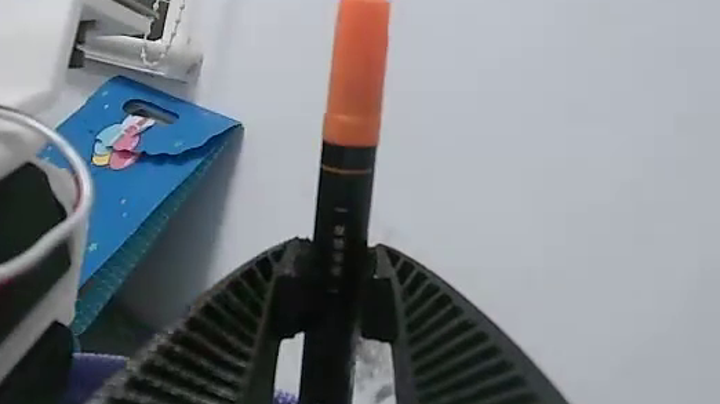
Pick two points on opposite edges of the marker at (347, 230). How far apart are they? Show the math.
Actual span ≈ 1.1 cm
Edge pixels: (314, 227), (366, 233)
Span in pixels = √((366 − 314)² + (233 − 227)²) = 52 px
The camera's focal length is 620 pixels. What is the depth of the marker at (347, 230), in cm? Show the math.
Depth = focal length × actual span ÷ span in pixels = 620 × 1.1 ÷ 52 = 13.1 cm
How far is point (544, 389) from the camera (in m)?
0.085
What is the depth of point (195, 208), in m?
0.596
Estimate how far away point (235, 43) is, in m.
0.590
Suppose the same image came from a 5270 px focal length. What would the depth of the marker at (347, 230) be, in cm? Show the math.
Depth = focal length × actual span ÷ span in pixels = 5270 × 1.1 ÷ 52 = 111.5 cm
